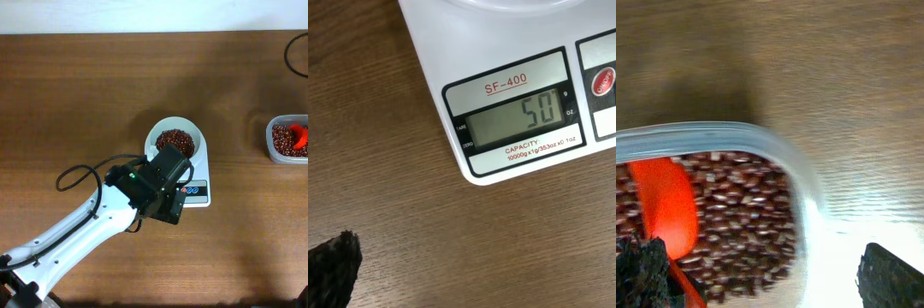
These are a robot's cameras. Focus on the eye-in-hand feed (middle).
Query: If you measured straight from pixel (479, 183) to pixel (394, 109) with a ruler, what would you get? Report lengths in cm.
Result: ~7.1 centimeters
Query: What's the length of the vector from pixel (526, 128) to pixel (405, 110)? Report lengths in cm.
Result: I get 7.7 centimeters.
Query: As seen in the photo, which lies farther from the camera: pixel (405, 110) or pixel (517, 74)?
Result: That's pixel (405, 110).
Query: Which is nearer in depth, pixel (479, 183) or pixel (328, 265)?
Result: The closer one is pixel (328, 265).
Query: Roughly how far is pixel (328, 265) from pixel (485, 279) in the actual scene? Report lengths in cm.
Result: roughly 13.3 centimeters
